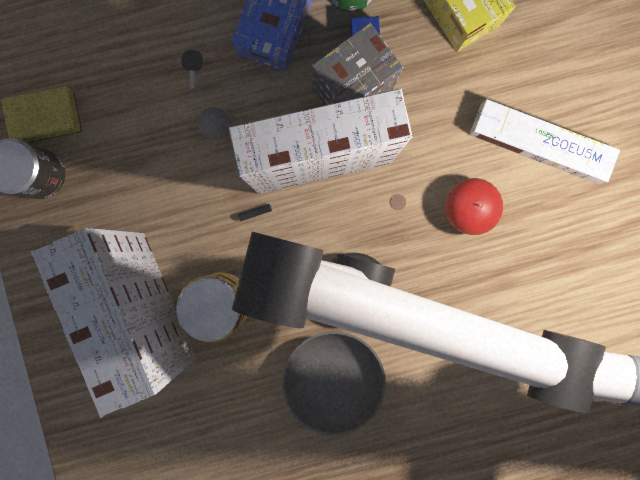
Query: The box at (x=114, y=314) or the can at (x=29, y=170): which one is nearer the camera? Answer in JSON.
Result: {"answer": "box"}
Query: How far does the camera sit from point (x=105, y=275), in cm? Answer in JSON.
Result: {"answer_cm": 88.2}
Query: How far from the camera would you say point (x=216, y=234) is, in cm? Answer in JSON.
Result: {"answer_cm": 117.8}
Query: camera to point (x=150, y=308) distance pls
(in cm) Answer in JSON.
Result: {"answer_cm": 102.2}
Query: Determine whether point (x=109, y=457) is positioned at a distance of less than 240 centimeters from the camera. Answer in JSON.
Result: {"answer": true}
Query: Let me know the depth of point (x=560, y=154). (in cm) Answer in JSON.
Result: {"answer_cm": 113.7}
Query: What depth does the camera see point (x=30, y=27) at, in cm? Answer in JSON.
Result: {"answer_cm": 118.1}
